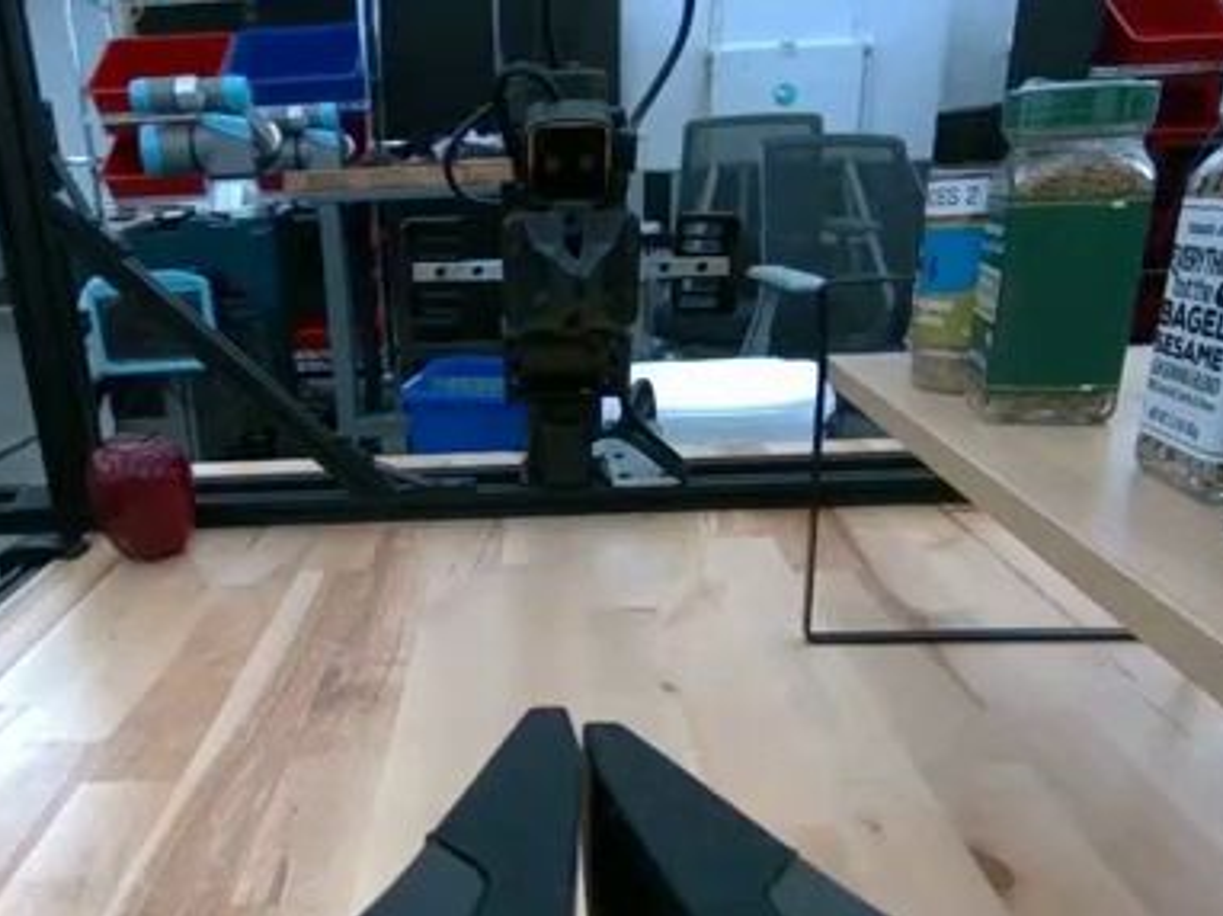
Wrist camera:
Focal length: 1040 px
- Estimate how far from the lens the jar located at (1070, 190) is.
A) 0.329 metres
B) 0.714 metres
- A) 0.329 metres
